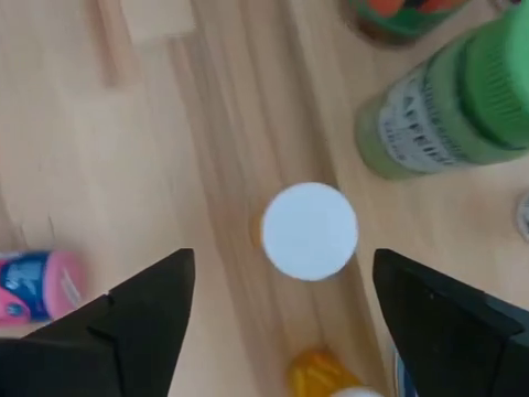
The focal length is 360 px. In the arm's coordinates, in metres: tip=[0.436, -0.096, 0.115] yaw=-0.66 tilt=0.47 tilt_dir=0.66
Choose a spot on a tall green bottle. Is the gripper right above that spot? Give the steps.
Tall green bottle: at (487, 105)
Where the gripper would land: (264, 253)
Error right in the picture: about 0.057 m
Error up in the picture: about 0.047 m
Picture right, in the arm's axes = (cos(yaw), sin(yaw)) = (cos(-0.66), sin(-0.66)) = (0.790, -0.613)
Picture up, in the arm's axes = (-sin(yaw), cos(yaw)) = (0.613, 0.790)
Move = error right * picture right + error up * picture up = 0.057 * (0.790, -0.613) + 0.047 * (0.613, 0.790) = (0.074, 0.002) m
New position = tip + move = (0.436, -0.096) + (0.074, 0.002) = (0.510, -0.094) m
Distance to move = sqrt(0.074^2 + 0.002^2) = 0.074 m
Lined up (within 0.02 m)? 0.074 >= 0.02, so no
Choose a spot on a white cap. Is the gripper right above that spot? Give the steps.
White cap: at (311, 231)
Where the gripper would land: (264, 253)
Error right in the picture: about 0.021 m
Error up in the picture: about 0.010 m
Picture right, in the arm's axes = (cos(yaw), sin(yaw)) = (cos(-0.66), sin(-0.66)) = (0.790, -0.613)
Picture up, in the arm's axes = (-sin(yaw), cos(yaw)) = (0.613, 0.790)
Move = error right * picture right + error up * picture up = 0.021 * (0.790, -0.613) + 0.010 * (0.613, 0.790) = (0.023, -0.005) m
New position = tip + move = (0.436, -0.096) + (0.023, -0.005) = (0.459, -0.101) m
Distance to move = sqrt(0.023^2 + (-0.005)^2) = 0.024 m
Lined up (within 0.02 m)? 0.024 >= 0.02, so no
